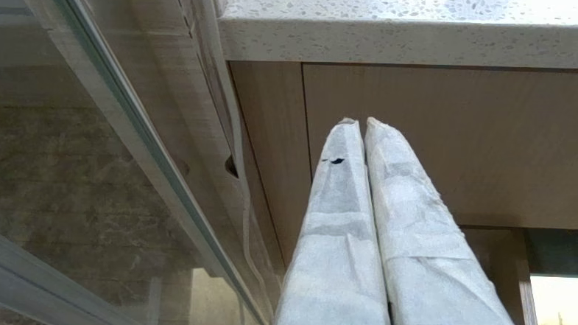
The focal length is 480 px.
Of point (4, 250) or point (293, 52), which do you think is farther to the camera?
point (293, 52)

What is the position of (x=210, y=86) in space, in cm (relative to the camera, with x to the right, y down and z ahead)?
(-5.3, -5.2, 33.8)

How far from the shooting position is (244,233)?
1.731 ft

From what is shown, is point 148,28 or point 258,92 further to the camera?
point 258,92

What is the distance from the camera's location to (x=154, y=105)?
1.057ft

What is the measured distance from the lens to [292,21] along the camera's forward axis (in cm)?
30.0

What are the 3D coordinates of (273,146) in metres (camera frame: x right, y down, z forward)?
(-0.014, -0.016, 0.485)

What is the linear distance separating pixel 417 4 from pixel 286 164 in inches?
10.09

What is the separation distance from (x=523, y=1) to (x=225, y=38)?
0.632 feet

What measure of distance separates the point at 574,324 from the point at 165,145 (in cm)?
93.8

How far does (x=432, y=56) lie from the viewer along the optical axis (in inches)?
12.45

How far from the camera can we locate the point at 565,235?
81.3cm

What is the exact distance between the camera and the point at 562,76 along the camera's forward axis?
0.353 metres

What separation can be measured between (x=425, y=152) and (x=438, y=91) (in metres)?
0.097

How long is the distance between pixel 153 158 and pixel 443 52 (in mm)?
209

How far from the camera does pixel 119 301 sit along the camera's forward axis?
11.58 inches

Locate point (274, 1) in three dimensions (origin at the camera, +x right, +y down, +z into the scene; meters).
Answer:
(-0.009, -0.102, 0.306)

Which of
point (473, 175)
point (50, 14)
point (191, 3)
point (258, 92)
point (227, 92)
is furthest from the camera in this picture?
point (473, 175)

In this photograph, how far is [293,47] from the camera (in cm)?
32.1

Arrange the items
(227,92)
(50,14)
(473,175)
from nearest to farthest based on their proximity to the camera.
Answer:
(50,14), (227,92), (473,175)

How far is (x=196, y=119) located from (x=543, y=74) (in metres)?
0.266

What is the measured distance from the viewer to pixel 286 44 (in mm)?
318

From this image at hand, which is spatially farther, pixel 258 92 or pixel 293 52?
pixel 258 92
